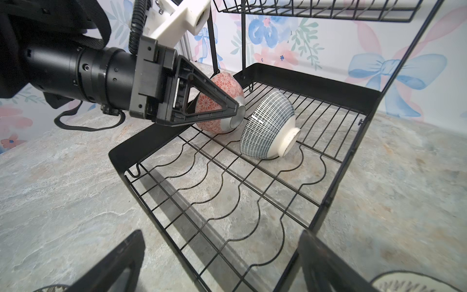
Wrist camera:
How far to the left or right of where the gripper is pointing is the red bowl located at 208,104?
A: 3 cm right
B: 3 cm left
B
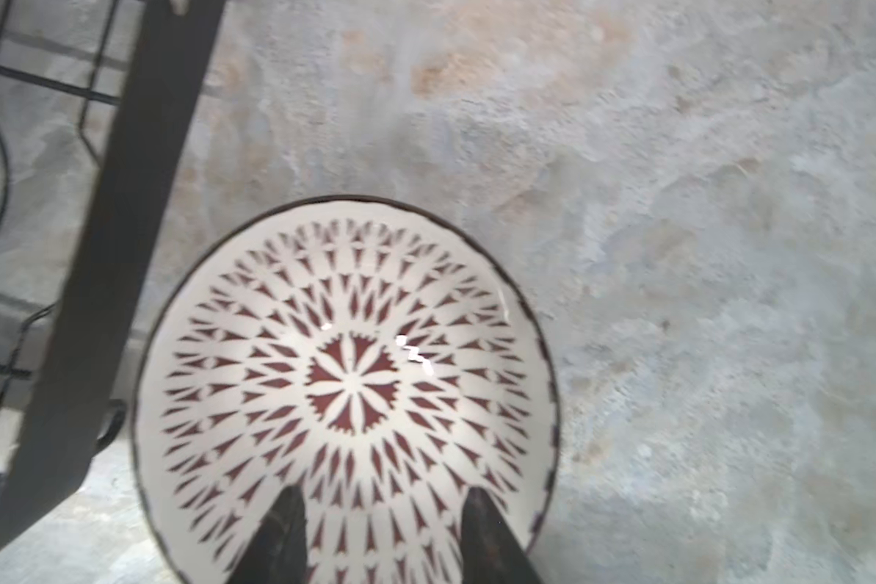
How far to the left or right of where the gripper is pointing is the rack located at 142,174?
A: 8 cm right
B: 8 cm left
B
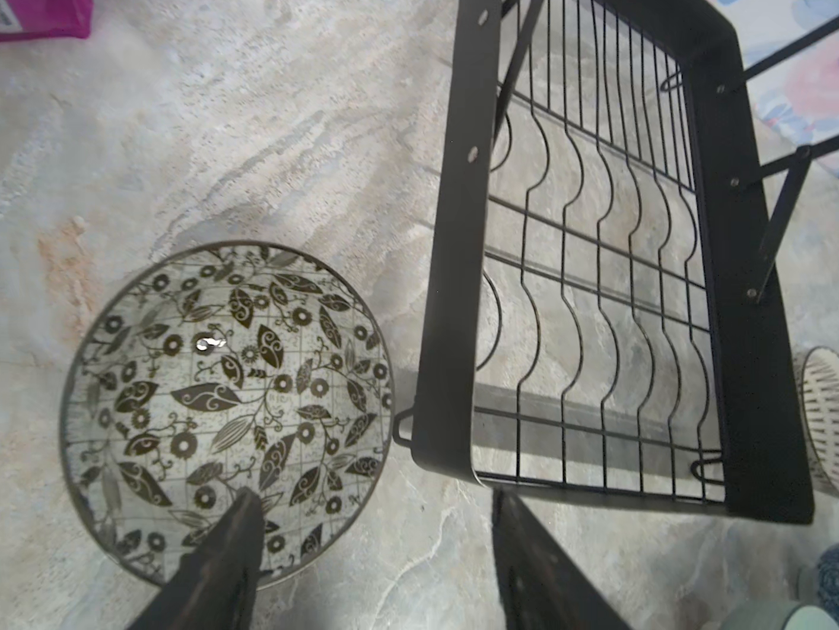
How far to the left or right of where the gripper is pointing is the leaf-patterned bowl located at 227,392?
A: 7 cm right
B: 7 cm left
B
